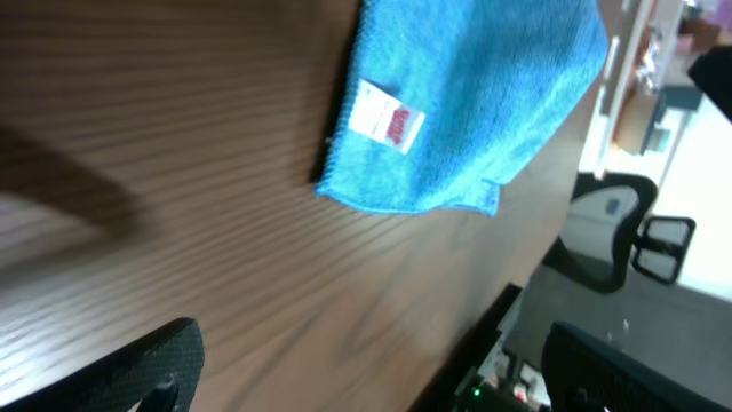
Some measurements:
Tell me if the white tag is wider than 0.0097 metres.
1: No
2: Yes
Answer: 2: Yes
Identify whichever of the cloth @ (488,63) and the white tag lies farther from the camera.
1: the cloth
2: the white tag
Answer: 1: the cloth
